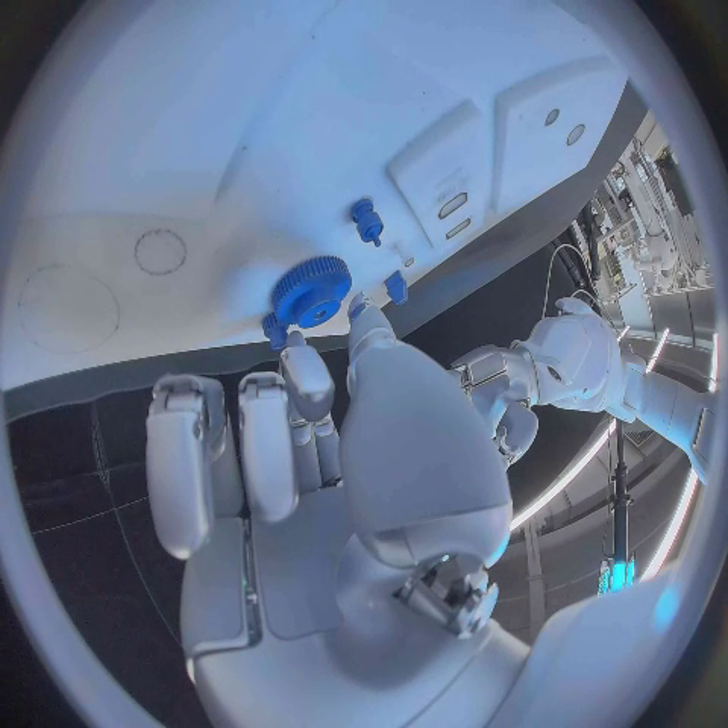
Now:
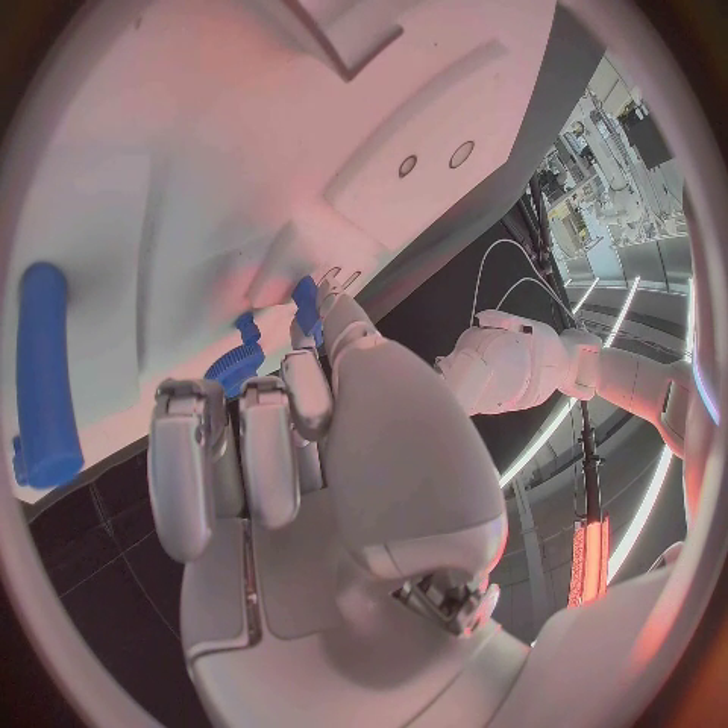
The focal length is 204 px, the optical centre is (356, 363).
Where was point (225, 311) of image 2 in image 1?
[358, 172]
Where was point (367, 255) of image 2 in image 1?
[481, 206]
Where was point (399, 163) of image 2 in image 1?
[547, 110]
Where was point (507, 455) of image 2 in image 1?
[529, 492]
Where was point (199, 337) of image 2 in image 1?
[313, 192]
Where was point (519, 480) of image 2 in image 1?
[532, 524]
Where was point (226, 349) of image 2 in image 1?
[321, 249]
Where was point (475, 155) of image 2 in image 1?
[576, 143]
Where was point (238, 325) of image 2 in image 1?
[357, 210]
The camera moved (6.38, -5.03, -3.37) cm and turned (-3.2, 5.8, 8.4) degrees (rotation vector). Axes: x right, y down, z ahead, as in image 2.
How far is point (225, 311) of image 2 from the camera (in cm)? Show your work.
Match in image 1: (358, 172)
Lens distortion: too large to triangulate
Depth ≈ 11.0 cm
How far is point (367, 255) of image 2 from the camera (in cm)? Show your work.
Match in image 1: (481, 206)
Lens distortion: too large to triangulate
Depth ≈ 16.9 cm
